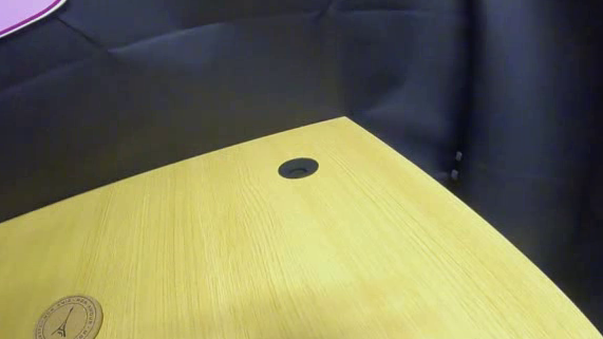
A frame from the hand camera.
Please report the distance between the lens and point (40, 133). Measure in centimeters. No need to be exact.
41 centimeters
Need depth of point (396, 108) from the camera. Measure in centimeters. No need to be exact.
60 centimeters
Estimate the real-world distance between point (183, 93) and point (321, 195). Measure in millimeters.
271 millimeters
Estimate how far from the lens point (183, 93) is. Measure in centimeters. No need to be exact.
48 centimeters
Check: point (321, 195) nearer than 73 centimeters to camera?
yes
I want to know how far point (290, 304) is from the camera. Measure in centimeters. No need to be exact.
26 centimeters
